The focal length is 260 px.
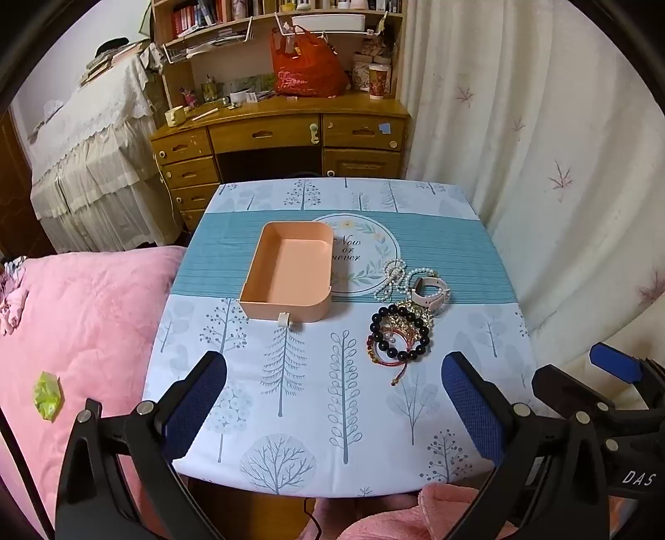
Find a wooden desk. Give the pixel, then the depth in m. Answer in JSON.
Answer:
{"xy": [282, 137], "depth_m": 0.929}

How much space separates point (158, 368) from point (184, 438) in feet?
1.19

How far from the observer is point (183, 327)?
37.7 centimetres

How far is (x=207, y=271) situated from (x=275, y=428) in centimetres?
30.8

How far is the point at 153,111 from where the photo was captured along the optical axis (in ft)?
2.83

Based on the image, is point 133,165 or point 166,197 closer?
point 133,165

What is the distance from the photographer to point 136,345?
49.7 cm

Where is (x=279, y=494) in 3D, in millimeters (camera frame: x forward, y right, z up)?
(238, -67, -272)

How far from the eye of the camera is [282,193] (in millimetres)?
582

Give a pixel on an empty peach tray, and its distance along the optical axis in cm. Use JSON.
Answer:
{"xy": [288, 273], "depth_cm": 43.9}

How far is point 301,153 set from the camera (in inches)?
39.94

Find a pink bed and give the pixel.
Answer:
[75, 332]

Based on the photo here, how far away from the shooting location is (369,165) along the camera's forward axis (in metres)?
1.02

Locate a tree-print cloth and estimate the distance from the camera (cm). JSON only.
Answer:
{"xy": [315, 415], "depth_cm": 30.5}

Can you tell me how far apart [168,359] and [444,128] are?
837mm

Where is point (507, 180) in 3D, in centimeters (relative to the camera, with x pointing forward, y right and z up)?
(44.1, 39.7, 22.7)

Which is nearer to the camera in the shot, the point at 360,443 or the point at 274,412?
the point at 360,443

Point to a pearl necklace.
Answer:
[393,276]

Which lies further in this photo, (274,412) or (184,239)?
(184,239)

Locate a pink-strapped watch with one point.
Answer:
[432, 290]

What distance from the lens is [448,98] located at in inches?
19.72

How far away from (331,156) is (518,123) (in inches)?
30.95

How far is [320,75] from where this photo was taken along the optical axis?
818 millimetres
